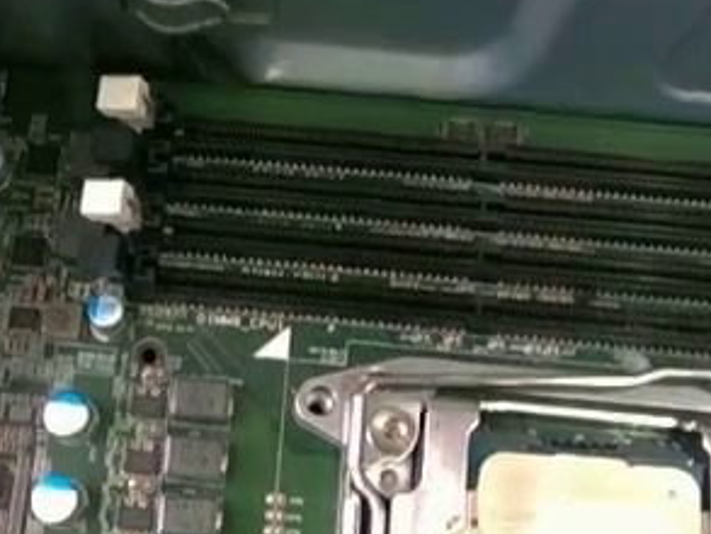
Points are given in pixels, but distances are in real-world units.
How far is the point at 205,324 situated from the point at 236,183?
0.092 feet

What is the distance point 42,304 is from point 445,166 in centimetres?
8.2

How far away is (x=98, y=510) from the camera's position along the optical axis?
166 millimetres

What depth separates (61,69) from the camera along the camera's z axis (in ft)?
0.63

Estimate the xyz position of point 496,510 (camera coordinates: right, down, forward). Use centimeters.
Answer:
(2.4, 4.2, 16.8)

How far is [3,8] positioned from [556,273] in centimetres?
11.4

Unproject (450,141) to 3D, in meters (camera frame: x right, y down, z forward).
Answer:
(0.018, -0.024, 0.194)

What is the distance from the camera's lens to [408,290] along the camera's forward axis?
0.607ft

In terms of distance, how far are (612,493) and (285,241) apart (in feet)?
0.24

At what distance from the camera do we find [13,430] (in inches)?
6.63

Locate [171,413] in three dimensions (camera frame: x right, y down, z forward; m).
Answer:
(-0.033, 0.026, 0.169)

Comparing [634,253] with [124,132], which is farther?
[634,253]

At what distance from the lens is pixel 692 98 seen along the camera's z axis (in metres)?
0.20

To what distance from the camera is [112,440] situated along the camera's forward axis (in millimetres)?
171

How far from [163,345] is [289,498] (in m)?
0.04

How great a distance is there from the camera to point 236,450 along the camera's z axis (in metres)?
0.17

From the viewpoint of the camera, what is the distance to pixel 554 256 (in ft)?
0.62

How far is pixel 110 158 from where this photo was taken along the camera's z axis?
0.557ft

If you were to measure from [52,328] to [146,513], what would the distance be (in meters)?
0.04

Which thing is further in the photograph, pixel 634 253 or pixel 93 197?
pixel 634 253

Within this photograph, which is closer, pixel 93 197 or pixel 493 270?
pixel 93 197
